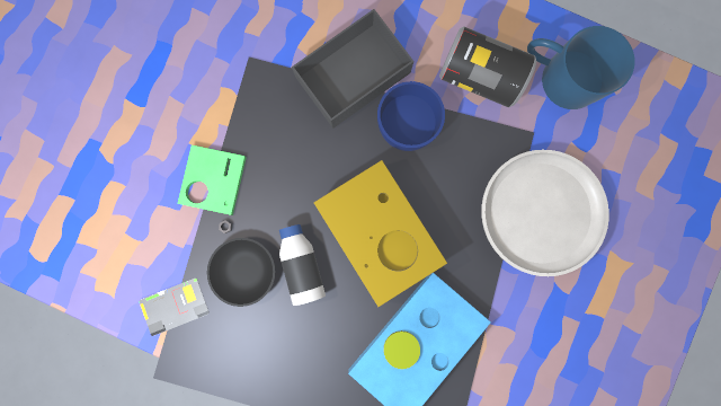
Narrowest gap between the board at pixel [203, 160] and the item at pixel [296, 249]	2.9 in
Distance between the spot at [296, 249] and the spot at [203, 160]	7.5 in
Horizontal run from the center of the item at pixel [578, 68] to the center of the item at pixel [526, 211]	7.9 in
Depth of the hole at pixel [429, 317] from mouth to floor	0.3 in
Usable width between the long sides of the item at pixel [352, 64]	3.4 in
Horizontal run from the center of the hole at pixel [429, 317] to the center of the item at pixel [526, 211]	8.5 in
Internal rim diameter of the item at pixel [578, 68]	3.4 in
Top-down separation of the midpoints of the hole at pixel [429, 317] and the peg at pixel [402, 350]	2.2 in
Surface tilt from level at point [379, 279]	0°
